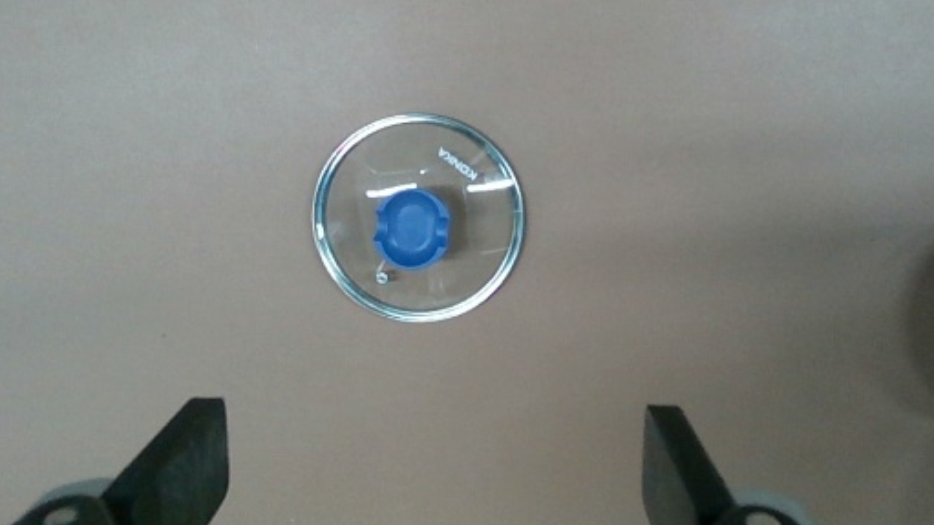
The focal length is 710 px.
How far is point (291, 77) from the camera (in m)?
0.576
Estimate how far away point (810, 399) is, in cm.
59.4
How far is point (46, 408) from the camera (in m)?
0.612
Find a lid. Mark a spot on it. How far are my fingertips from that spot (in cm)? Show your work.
Where the fingertips would meet: at (436, 446), depth ~ 16.4 cm
Lid: at (421, 202), depth ~ 52.9 cm
Forward = object depth - fingertip depth = 52.9 - 16.4 = 36.5 cm
Right of the fingertips ~ -3.4 cm
Down from the fingertips ~ -4.4 cm
Straight-line distance = sqrt(forward**2 + right**2 + down**2) = sqrt(36.5**2 + (-3.4)**2 + (-4.4)**2) = 36.9 cm
